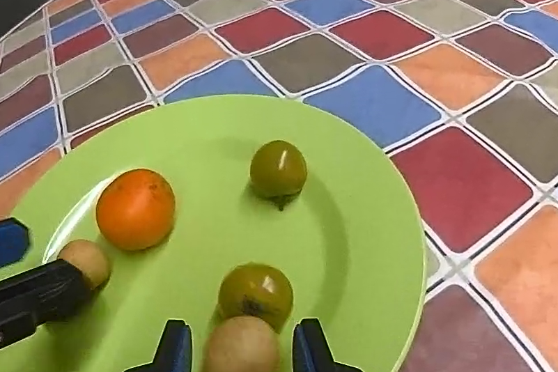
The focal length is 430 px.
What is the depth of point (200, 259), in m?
0.20
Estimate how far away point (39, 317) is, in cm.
12.8
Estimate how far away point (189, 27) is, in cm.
39.2
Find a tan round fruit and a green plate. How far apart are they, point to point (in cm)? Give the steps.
Tan round fruit: pixel (86, 256), depth: about 19.2 cm
Green plate: pixel (349, 240), depth: about 18.5 cm
Difference across the image: about 12.0 cm
Depth difference = 19.2 - 18.5 = 0.7 cm
Distance = sqrt(difference across the image^2 + depth difference^2) = sqrt(12.0^2 + 0.7^2) = 12.0 cm
